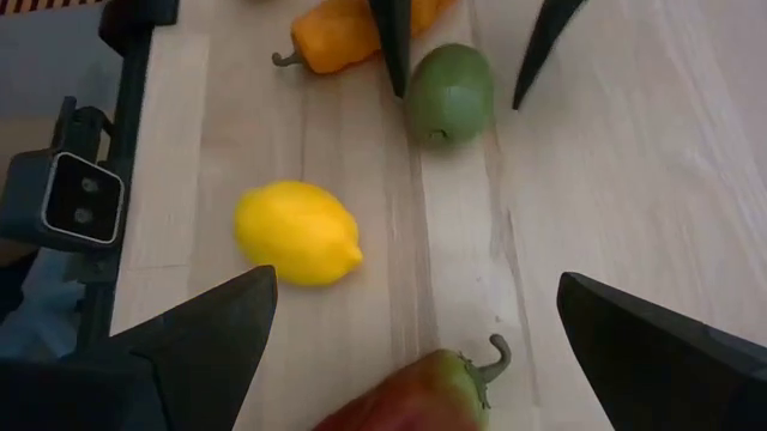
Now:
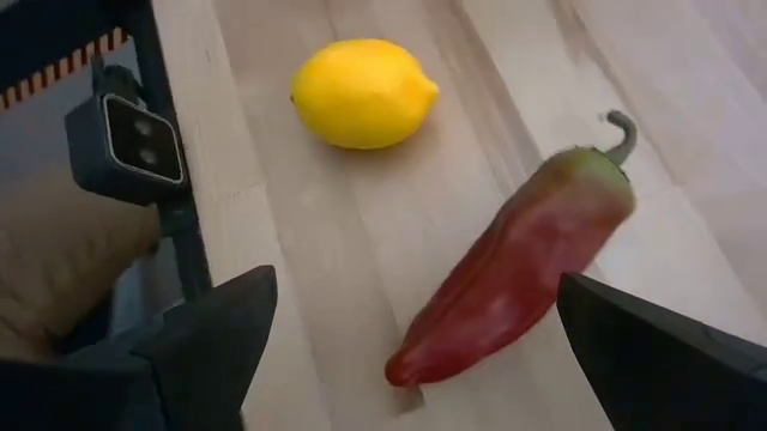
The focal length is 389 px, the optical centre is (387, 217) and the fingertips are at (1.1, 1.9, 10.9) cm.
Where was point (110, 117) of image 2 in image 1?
[56, 176]
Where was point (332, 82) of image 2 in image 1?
[267, 226]
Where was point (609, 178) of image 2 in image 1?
[467, 403]
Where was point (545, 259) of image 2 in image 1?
out of view
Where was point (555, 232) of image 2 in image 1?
out of view
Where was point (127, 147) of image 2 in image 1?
[62, 208]
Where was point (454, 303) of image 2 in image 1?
out of view
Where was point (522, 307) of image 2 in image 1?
out of view
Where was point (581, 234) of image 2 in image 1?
out of view
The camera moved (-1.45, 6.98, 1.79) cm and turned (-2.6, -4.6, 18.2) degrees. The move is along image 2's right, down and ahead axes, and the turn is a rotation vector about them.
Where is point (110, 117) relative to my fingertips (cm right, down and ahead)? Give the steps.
Same point in image 1: (56, 176)
Lens distortion: small
Without the rotation = (56, 176) rotated by (2.6, 4.6, -18.2) degrees = (107, 256)
Disparity in y = 256 − 117 = 139 px
Pixels from centre = 256 − 217 = 39 px
Depth = (focal length × move down − pixels from centre × move ahead) / disparity = (389 × 6.98 − 39 × 1.79) / 139 = (2715.22 − 69.81) / 139 = 2645.41 / 139 = 19.0 cm
Right of the camera ≈ -13.7 cm
Down from the camera ≈ -4.9 cm
Offset = (right, down, depth) − fingertips = (-13.7, -4.9, 19.0) − (1.1, 1.9, 10.9) = (-14.8, -6.8, 8.1) cm
Between the fingers? no
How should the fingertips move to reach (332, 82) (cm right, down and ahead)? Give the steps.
Same point in image 1: (267, 226)
Lens distortion: small
Without the rotation = (267, 226) rotated by (2.6, 4.6, -18.2) degrees = (306, 240)
Disparity in y = 240 − 82 = 158 px
Pixels from centre = 240 − 217 = 23 px
Depth = (focal length × move down − pixels from centre × move ahead) / disparity = (389 × 6.98 − 23 × 1.79) / 158 = (2715.22 − 41.17) / 158 = 2674.05 / 158 = 16.9 cm
Right of the camera = (x − centre x) × depth / focal length = (332 − 387) × 16.9 / 389 = -2.4 cm
Down from the camera = (y − centre y) × depth / focal length = (82 − 217) × 16.9 / 389 = -5.9 cm
Offset = (right, down, depth) − fingertips = (-2.4, -5.9, 16.9) − (1.1, 1.9, 10.9) = (-3.5, -7.8, 6.0) cm
Between the fingers? no
